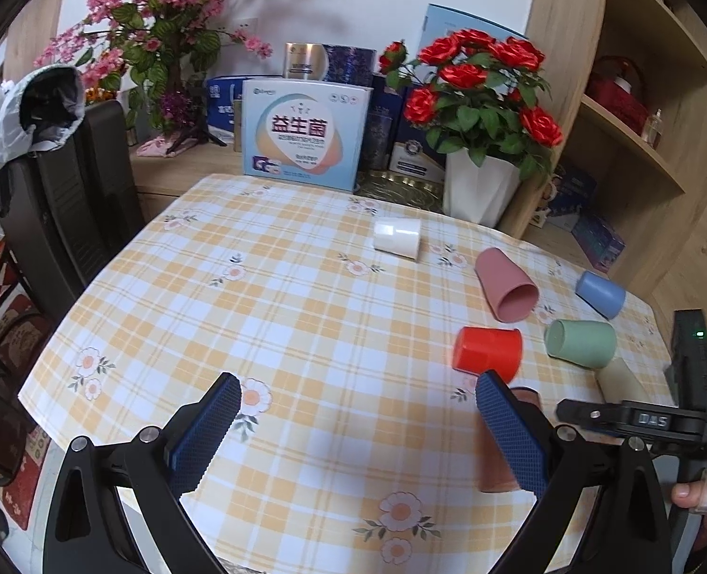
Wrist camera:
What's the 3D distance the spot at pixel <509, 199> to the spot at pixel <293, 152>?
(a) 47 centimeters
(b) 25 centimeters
(a) 47 centimeters

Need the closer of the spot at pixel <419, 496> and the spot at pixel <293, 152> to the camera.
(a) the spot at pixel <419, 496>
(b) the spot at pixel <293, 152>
(a) the spot at pixel <419, 496>

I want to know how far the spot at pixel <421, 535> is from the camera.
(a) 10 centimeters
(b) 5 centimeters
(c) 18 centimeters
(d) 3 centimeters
(c) 18 centimeters

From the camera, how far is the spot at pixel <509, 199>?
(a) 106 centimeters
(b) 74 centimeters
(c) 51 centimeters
(c) 51 centimeters

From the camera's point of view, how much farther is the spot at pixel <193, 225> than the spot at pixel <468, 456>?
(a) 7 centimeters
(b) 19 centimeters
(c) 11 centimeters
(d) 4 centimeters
(b) 19 centimeters

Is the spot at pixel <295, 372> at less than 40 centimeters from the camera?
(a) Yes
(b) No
(a) Yes

